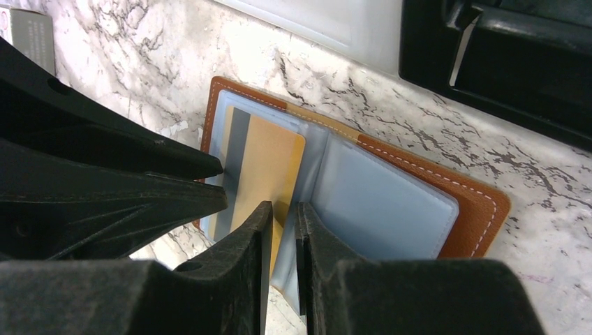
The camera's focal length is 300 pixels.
Q: Am I closer to the small grey box at (25, 26) or to the wallet at (405, 209)? Return JSON.
A: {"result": "wallet"}
